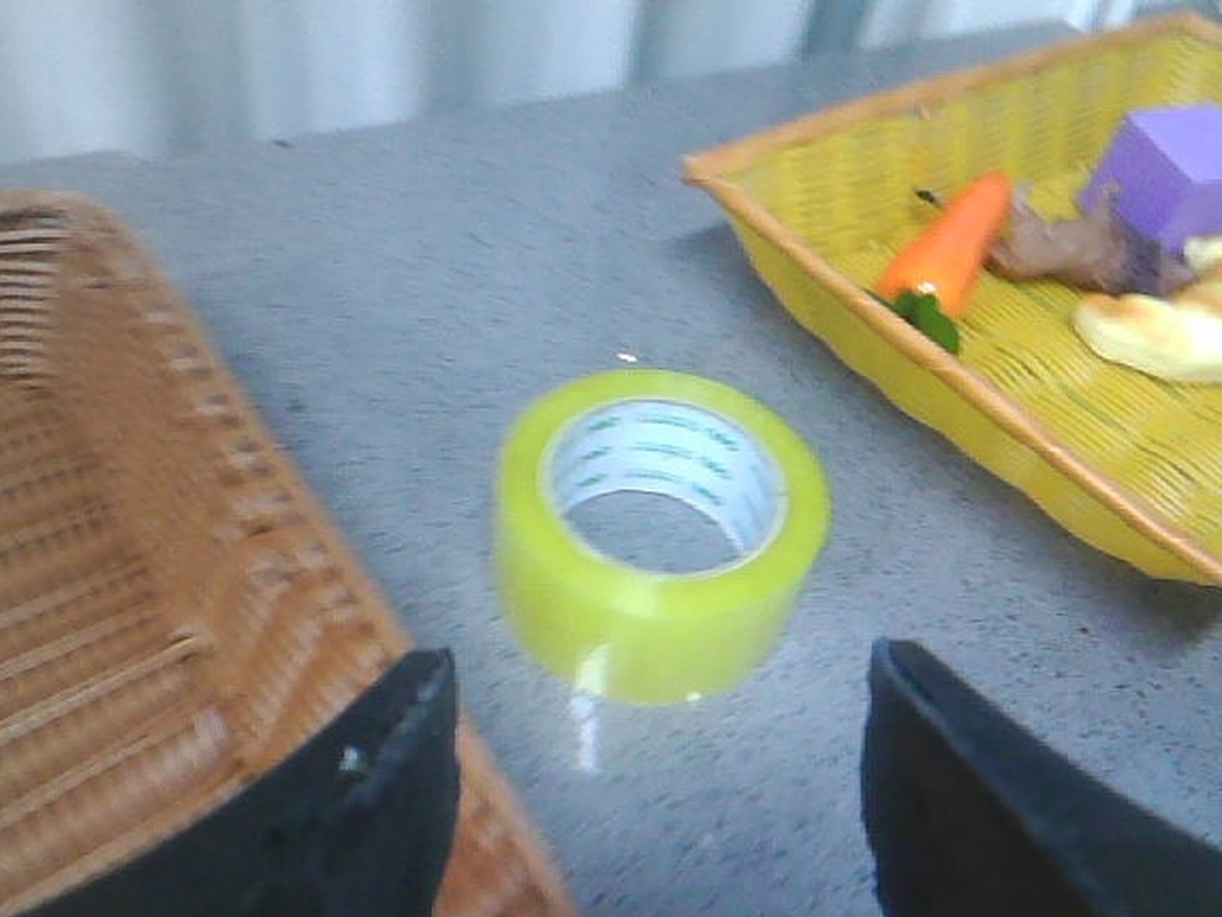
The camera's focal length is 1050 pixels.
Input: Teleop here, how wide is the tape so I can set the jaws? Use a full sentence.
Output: The tape is approximately 10.3 cm in width.
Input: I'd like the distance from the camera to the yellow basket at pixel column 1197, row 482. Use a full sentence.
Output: The yellow basket at pixel column 1197, row 482 lies at roughly 44.4 cm from the camera.
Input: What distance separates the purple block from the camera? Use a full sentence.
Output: The distance between the lens and the purple block is 50.5 cm.
